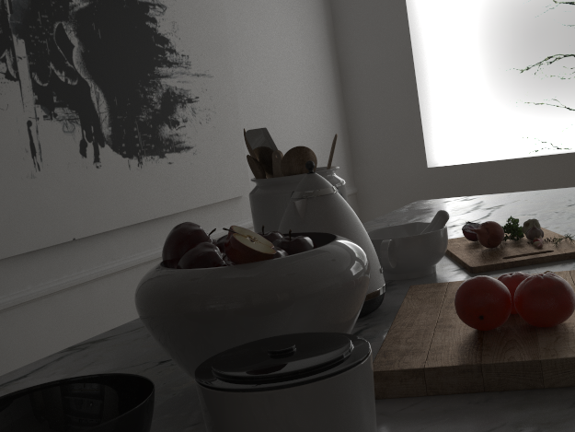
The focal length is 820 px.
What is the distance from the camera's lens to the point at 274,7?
4.06 metres

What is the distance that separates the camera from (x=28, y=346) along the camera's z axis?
261cm

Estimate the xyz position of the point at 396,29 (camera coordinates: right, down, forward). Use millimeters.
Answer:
(596, -1026, 4426)

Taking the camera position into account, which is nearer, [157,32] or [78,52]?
[78,52]

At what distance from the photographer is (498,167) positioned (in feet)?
14.0

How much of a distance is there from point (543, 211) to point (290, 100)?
2.31m

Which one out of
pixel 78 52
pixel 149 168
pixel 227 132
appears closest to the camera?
pixel 78 52

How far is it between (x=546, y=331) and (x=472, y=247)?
2.25ft

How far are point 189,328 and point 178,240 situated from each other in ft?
0.44

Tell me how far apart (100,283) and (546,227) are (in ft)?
5.56

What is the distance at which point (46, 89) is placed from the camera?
8.81 ft

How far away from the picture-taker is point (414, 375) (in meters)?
0.83

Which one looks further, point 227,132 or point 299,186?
point 227,132

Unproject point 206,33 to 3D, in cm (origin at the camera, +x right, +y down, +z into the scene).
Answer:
(-34, -78, 347)

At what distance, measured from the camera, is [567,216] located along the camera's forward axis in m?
1.83

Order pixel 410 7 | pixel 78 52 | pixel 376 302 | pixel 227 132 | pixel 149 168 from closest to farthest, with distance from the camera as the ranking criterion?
pixel 376 302 < pixel 78 52 < pixel 149 168 < pixel 227 132 < pixel 410 7

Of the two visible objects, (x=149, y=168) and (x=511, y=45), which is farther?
(x=511, y=45)

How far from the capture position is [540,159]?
4156 millimetres

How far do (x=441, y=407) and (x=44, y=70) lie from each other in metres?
2.21

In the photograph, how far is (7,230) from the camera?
2520 millimetres

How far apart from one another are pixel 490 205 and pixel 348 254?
1411 mm

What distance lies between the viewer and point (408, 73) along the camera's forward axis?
444cm

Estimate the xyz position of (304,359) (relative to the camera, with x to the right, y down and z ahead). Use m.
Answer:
(0.01, 0.12, 0.69)
